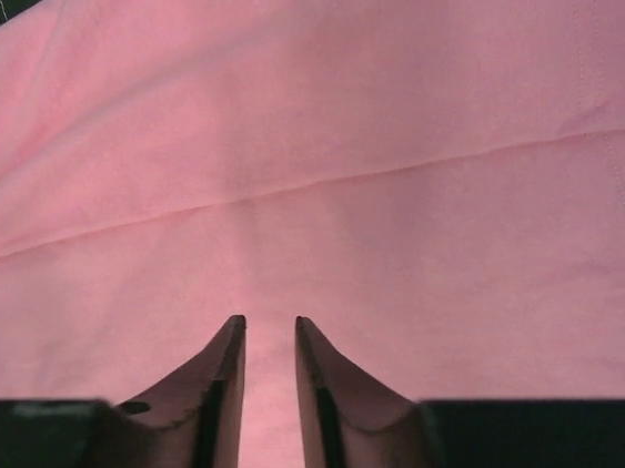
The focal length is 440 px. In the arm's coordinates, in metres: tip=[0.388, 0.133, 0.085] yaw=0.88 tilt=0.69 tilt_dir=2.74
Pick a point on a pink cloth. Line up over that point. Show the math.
Pink cloth: at (144, 171)
Going straight down, the gripper lands at: (303, 279)
Error right in the image ≈ -0.081 m
Error up in the image ≈ 0.054 m
Image right, in the arm's axes = (cos(yaw), sin(yaw)) = (cos(0.88), sin(0.88)) = (0.637, 0.771)
Image up, in the arm's axes = (-sin(yaw), cos(yaw)) = (-0.771, 0.637)
Move = error right * image right + error up * image up = -0.081 * (0.637, 0.771) + 0.054 * (-0.771, 0.637) = (-0.093, -0.028) m
Goal = tip + move = (0.388, 0.133) + (-0.093, -0.028) = (0.295, 0.105) m
Distance to move = sqrt((-0.093)^2 + (-0.028)^2) = 0.097 m
Lined up before the move (within 0.02 m)? 0.097 >= 0.02, so no
